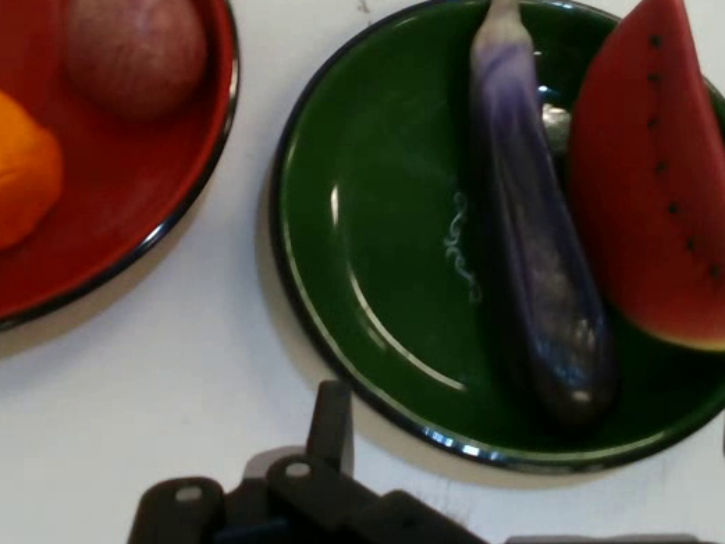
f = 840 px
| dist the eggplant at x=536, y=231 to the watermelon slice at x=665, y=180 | 5.5 centimeters. |
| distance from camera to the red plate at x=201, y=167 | 35.1 centimeters. |
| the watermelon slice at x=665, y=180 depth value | 34.1 centimeters. |
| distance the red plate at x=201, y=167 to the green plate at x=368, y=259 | 8.4 centimeters. |
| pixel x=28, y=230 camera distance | 36.3 centimeters. |
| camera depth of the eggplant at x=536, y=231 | 35.1 centimeters. |
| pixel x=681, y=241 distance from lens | 33.3 centimeters. |
